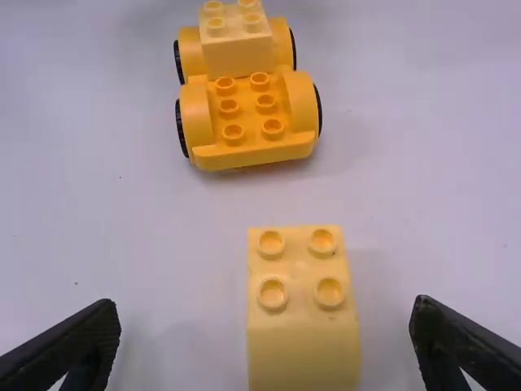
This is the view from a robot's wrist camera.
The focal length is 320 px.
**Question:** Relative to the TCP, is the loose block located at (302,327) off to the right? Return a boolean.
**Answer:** True

